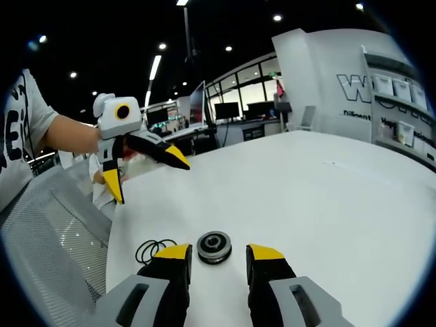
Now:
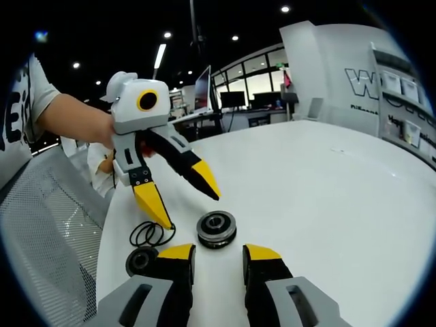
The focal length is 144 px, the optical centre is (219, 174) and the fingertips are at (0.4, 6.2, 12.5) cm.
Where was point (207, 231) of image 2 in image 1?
[206, 250]
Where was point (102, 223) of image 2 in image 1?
[107, 241]
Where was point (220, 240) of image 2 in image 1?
[218, 257]
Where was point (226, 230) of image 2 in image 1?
[222, 249]
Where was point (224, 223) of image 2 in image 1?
[220, 242]
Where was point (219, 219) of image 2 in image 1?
[216, 239]
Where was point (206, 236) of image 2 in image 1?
[205, 254]
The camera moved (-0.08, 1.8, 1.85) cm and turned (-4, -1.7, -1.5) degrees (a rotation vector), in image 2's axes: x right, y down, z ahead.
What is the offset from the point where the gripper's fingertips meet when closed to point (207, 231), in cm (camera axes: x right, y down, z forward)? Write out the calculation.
Same point in image 1: (206, 250)
Lens distortion: small
Without the rotation = (206, 250) rotated by (4, 1.7, 1.5) degrees = (209, 237)
Shift in y = 237 - 231 = 6 px, too small to triangulate
Depth by eye ≈ 13.6 cm
Right of the camera ≈ -1.2 cm
Down from the camera ≈ 5.8 cm
From the fingertips = (right, down, depth) - fingertips = (-1.2, 5.8, 13.6) - (0.4, 6.2, 12.5) = (-1.6, -0.4, 1.1) cm
Would closing now pinch that exact spot? maybe
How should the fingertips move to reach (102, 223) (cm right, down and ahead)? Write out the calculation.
Same point in image 1: (107, 241)
Lens distortion: too large to triangulate
Depth by eye ≈ 20.7 cm
Right of the camera ≈ -23.4 cm
Down from the camera ≈ 9.8 cm
From the fingertips = (right, down, depth) - fingertips = (-23.4, 9.8, 20.7) - (0.4, 6.2, 12.5) = (-23.8, 3.6, 8.2) cm
Would closing now pinch that exact spot? no
